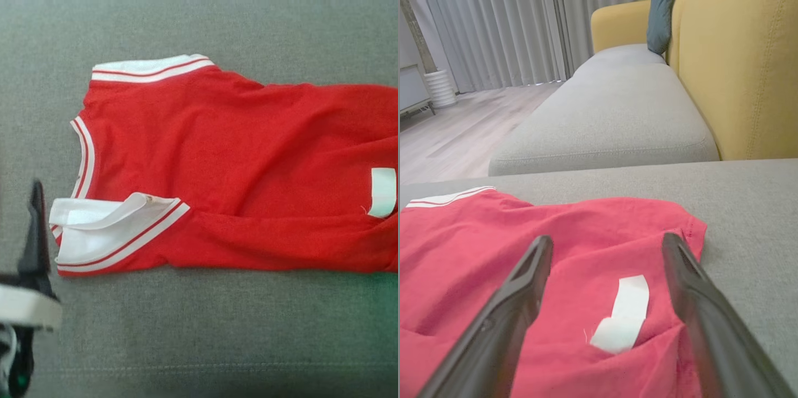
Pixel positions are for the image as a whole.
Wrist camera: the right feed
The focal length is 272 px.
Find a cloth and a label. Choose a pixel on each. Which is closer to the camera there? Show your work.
Cloth: pixel (470, 249), depth: about 28.4 cm
Label: pixel (625, 309), depth: about 19.3 cm
Depths: 19.3 < 28.4
Answer: label
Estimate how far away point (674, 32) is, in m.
1.41
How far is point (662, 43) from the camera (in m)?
1.59
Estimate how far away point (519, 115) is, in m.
2.33
